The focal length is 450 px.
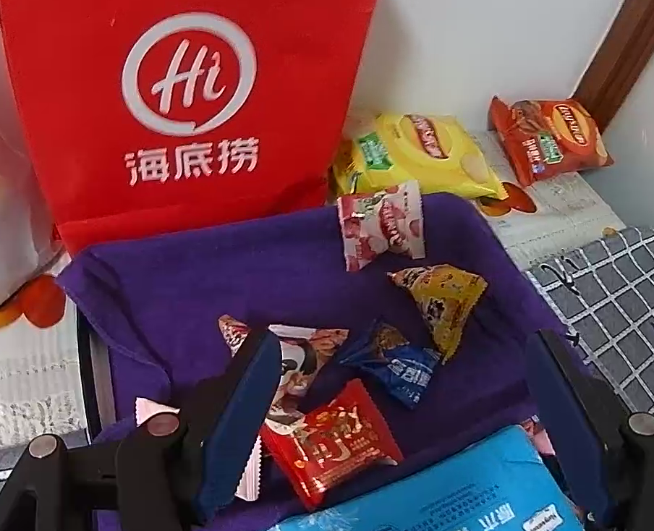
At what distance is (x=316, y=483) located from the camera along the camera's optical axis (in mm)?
213

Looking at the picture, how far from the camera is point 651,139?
1.667 ft

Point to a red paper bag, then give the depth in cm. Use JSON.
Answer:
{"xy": [186, 44], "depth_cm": 22.6}

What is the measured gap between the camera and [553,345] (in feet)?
0.32

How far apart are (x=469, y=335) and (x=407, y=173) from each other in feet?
0.53

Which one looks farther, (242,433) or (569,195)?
(569,195)

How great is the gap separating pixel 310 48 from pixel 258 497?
271 mm

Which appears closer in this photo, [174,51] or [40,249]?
[174,51]

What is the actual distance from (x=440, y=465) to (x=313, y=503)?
71mm

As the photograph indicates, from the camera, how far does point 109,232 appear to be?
1.022ft

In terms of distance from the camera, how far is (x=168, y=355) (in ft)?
0.97

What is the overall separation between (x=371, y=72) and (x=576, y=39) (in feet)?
1.04

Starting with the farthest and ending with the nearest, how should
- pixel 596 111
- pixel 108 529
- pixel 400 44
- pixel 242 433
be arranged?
1. pixel 596 111
2. pixel 400 44
3. pixel 108 529
4. pixel 242 433

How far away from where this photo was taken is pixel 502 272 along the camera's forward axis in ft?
1.17

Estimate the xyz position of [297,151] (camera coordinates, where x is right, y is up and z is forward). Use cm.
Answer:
(-2.3, 8.2, 31.8)

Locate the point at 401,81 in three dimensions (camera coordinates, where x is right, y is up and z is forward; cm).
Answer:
(7.6, 19.7, 44.5)

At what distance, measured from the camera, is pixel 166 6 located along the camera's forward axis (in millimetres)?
201

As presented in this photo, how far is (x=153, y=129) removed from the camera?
0.26m
